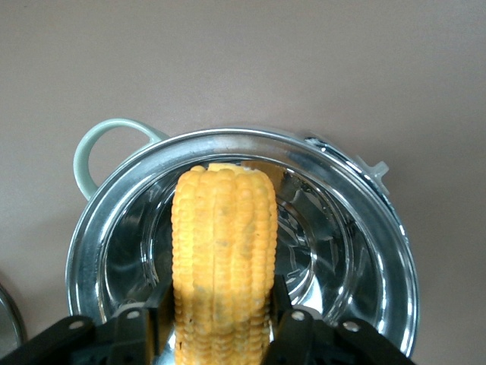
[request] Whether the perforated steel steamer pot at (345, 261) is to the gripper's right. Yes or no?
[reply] yes
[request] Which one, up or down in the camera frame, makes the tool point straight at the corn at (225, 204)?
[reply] up
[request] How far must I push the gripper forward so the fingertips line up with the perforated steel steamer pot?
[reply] 60 mm
